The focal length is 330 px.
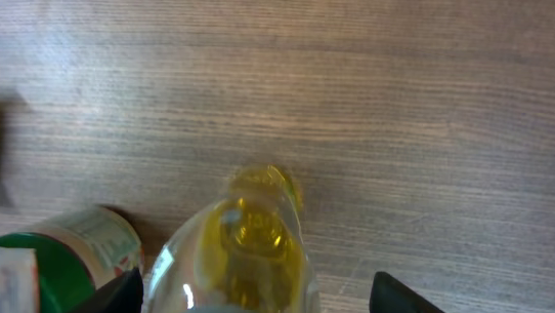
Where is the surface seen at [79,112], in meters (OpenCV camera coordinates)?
(-0.127, -0.028, 0.205)

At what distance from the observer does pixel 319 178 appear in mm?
205

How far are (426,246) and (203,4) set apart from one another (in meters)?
0.200

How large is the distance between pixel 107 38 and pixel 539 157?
0.269 metres

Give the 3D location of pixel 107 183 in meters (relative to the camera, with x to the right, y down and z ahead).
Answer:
(-0.111, 0.017, 0.208)

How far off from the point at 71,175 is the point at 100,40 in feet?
0.292

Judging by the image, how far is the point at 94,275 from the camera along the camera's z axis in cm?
15.3

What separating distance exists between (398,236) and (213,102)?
0.461 feet

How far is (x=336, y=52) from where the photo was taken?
0.199m

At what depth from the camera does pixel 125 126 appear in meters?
0.205

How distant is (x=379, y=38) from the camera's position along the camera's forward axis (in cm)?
19.8

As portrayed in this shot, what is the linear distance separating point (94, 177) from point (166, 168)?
4.9cm

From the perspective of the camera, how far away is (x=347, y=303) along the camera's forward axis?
0.695ft

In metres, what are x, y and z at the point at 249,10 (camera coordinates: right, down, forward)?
(-0.017, -0.086, 0.199)

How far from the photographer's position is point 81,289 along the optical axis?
14.3 centimetres

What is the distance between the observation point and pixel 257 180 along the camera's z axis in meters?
0.202

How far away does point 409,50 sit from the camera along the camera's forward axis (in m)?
0.199

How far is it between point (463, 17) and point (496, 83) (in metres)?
0.042
